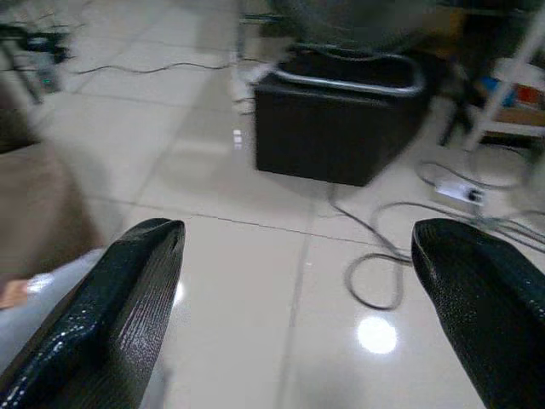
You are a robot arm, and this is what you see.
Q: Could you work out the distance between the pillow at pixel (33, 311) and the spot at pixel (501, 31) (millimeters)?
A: 1219 mm
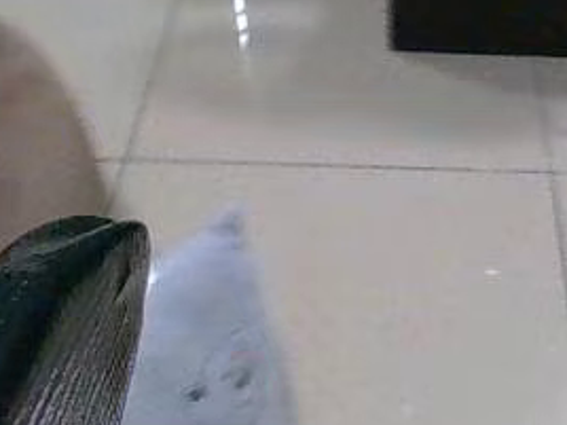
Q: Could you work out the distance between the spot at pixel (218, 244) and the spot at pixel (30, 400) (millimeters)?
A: 501 mm
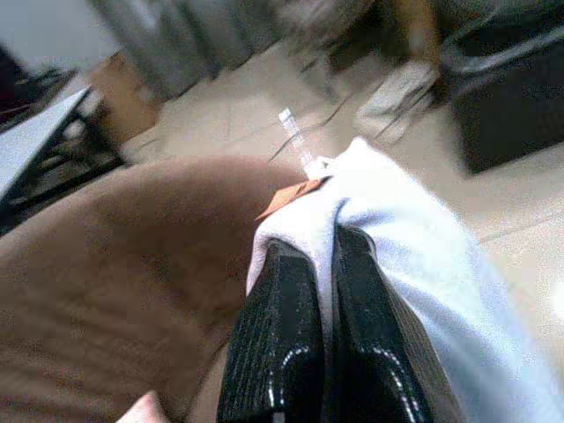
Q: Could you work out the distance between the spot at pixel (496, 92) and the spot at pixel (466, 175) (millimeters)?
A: 264 mm
